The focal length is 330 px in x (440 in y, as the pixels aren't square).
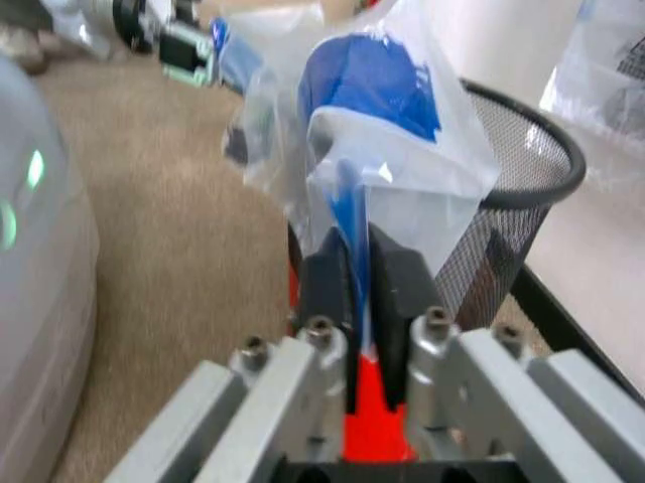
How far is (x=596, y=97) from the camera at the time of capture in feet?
1.262

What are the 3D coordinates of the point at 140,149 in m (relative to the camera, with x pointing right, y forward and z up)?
(-0.390, 0.704, 0.155)

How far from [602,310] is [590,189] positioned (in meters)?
0.119

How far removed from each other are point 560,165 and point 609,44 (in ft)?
0.740

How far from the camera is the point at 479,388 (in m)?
0.069

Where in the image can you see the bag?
[383,111]

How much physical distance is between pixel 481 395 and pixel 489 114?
0.312 meters

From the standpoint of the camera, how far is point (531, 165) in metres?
0.283

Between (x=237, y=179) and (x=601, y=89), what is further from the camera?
(x=237, y=179)

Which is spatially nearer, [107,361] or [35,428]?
[35,428]

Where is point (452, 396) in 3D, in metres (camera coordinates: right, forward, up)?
(0.032, 0.080, -0.028)

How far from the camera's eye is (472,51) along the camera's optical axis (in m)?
0.641

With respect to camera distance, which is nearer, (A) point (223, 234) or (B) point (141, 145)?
(A) point (223, 234)

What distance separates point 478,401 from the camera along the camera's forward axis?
70 millimetres

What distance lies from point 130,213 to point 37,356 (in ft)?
1.108

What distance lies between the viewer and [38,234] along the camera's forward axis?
0.259 meters

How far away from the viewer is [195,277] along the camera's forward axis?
0.481 metres

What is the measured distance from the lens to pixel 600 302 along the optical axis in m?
0.423
